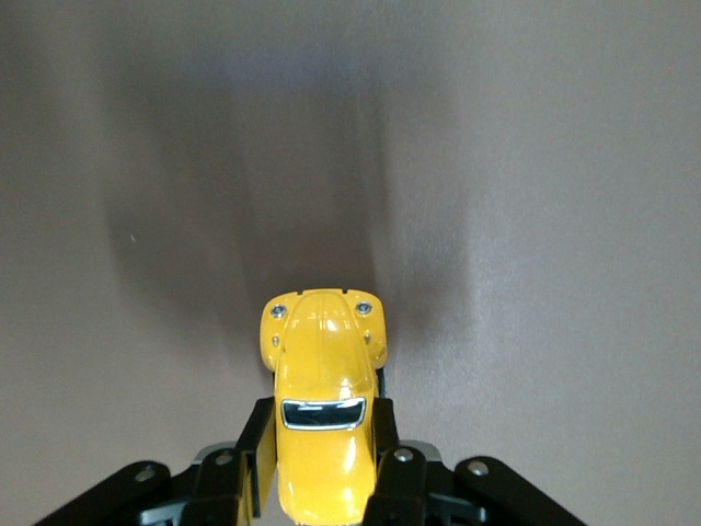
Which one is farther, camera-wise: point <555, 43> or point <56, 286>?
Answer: point <56, 286>
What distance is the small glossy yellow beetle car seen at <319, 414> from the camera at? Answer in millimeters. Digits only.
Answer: 135
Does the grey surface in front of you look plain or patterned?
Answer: Plain, with soft shadows
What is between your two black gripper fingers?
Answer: A yellow toy car is between the two black gripper fingers.
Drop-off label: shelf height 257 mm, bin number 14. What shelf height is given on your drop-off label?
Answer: The shelf height given is 257 mm.
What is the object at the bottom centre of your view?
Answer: It is a yellow toy car.
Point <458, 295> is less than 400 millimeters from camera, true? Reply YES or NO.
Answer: YES.
